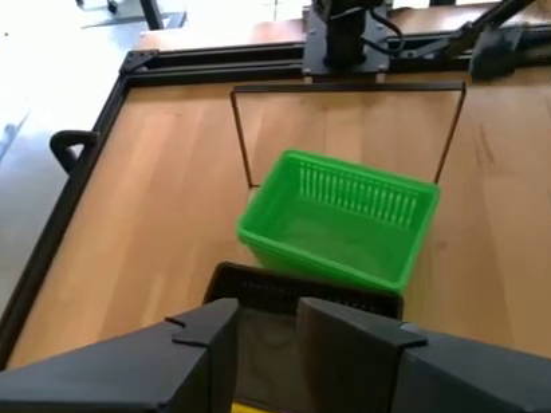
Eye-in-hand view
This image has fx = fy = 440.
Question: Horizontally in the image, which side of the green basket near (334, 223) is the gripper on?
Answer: Left

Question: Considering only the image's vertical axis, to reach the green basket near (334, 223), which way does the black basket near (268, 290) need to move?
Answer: Up

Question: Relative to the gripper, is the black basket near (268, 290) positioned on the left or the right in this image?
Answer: Right

